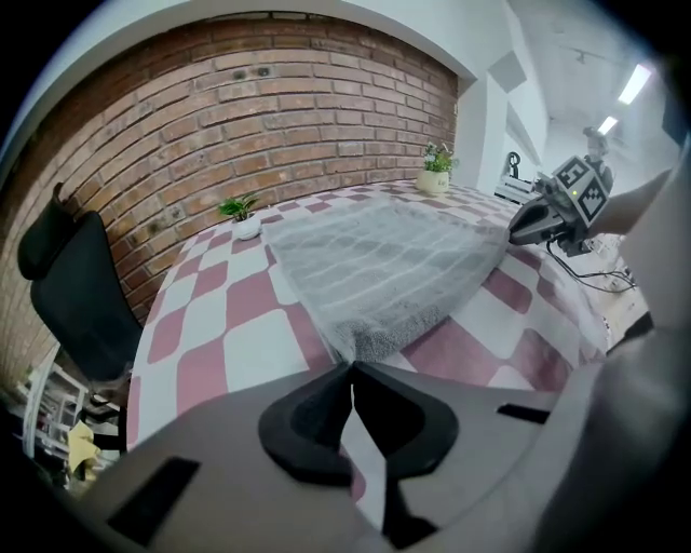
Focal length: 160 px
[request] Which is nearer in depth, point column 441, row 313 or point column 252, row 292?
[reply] point column 441, row 313
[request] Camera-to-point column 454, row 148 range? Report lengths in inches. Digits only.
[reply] 30.1
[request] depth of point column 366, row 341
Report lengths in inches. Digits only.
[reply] 5.1
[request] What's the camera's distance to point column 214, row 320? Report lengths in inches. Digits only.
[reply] 6.3
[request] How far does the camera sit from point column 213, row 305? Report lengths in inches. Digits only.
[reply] 7.0
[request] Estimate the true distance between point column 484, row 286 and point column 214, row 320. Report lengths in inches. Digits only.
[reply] 13.0
